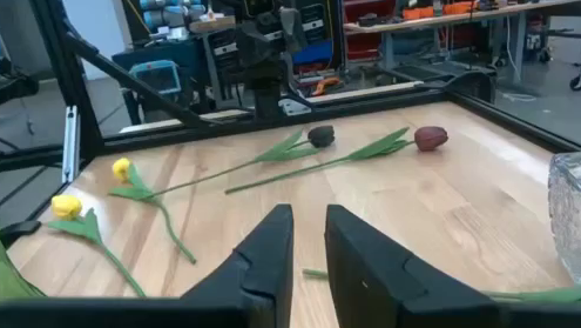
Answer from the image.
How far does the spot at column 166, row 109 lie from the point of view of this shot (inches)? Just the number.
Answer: 28.6
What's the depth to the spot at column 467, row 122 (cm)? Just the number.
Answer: 65.6
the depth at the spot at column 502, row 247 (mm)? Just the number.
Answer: 364
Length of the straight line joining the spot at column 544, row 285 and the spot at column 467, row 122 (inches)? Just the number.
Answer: 15.4
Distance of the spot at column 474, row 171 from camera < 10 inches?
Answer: Nope
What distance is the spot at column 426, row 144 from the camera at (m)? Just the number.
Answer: 0.566
